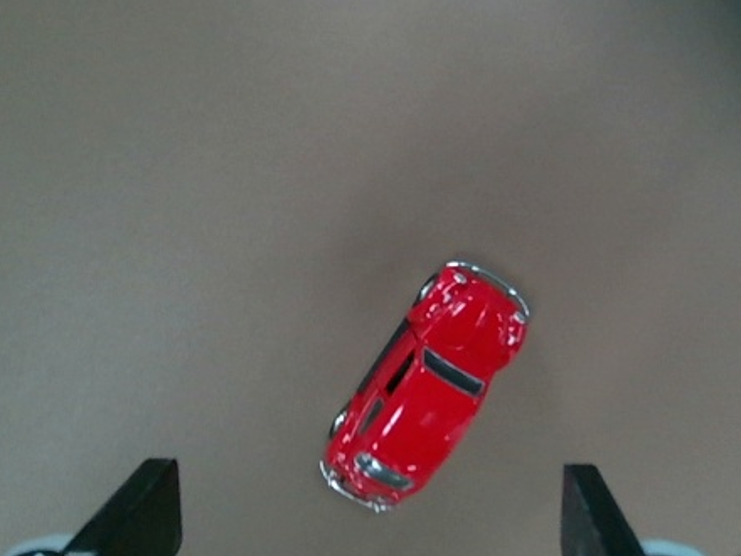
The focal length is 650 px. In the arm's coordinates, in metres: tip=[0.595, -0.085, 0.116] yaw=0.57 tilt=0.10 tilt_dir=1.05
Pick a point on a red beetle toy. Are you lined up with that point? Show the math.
Red beetle toy: pixel (416, 403)
Spot straight below the gripper: (366, 357)
Error right in the image ~ 0.019 m
Error up in the image ~ -0.012 m
Image right, in the arm's axes = (cos(yaw), sin(yaw)) = (cos(0.57), sin(0.57)) = (0.842, 0.540)
Image up, in the arm's axes = (-sin(yaw), cos(yaw)) = (-0.540, 0.842)
Move = error right * image right + error up * image up = 0.019 * (0.842, 0.540) + (-0.012) * (-0.540, 0.842) = (0.022, 0.000) m
Target = tip + move = (0.595, -0.085) + (0.022, 0.000) = (0.617, -0.085) m
Distance to move = sqrt(0.022**2 + 0.000**2) = 0.022 m
Lined up (within 0.02 m)? 0.022 >= 0.02, so no
